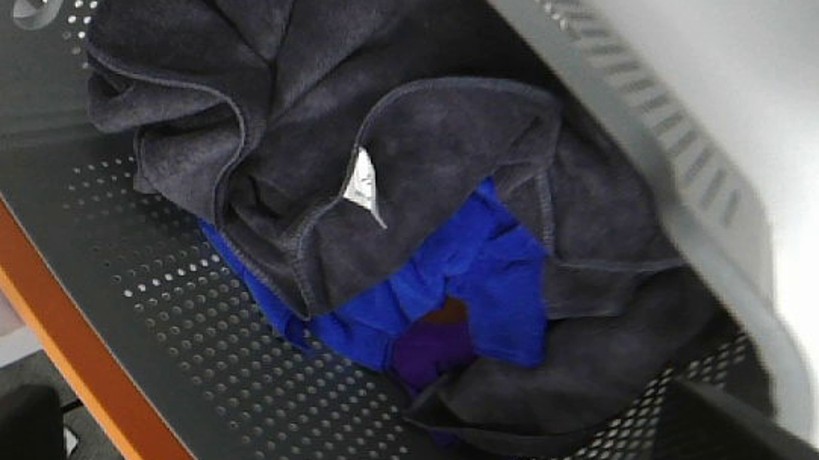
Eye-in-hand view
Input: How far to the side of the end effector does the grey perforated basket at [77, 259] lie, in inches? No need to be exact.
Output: 6 left
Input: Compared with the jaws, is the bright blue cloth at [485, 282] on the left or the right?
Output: right
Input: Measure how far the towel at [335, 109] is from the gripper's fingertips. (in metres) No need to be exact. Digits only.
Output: 0.29
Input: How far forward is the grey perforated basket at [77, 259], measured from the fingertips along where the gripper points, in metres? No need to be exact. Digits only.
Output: 0.28
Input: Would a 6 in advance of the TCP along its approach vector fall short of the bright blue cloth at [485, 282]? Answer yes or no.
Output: yes
